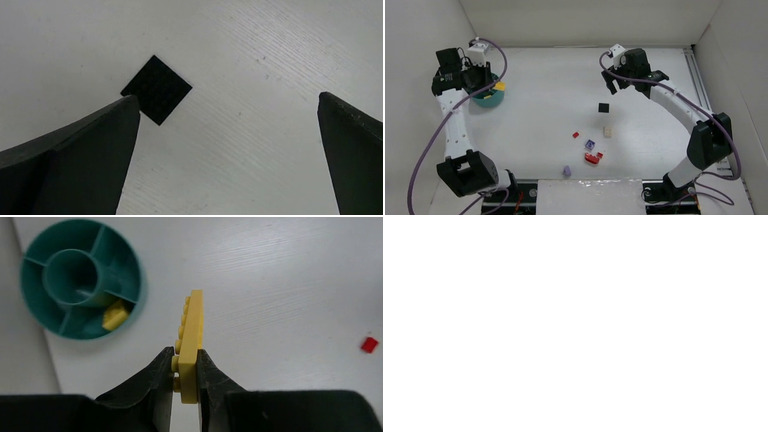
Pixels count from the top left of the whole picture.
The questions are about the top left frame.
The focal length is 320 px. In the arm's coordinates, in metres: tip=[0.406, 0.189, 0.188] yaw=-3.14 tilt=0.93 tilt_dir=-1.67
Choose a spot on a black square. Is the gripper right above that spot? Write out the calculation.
Black square: at (156, 90)
Spot straight below the gripper: (211, 89)
Error right in the image ≈ -0.051 m
Error up in the image ≈ 0.000 m
Image right, in the arm's axes = (cos(yaw), sin(yaw)) = (cos(-3.14), sin(-3.14)) = (-1.000, -0.002)
Image up, in the arm's axes = (-sin(yaw), cos(yaw)) = (0.002, -1.000)
Move = error right · image right + error up · image up = -0.051 · (-1.000, -0.002) + 0.000 · (0.002, -1.000) = (0.051, 0.000) m
Target = tip + move = (0.406, 0.189) + (0.051, 0.000) = (0.457, 0.189) m
Length of the move = √(0.051² + 0.000²) = 0.051 m
Lined up (within 0.02 m)? 0.051 ≥ 0.02, so no
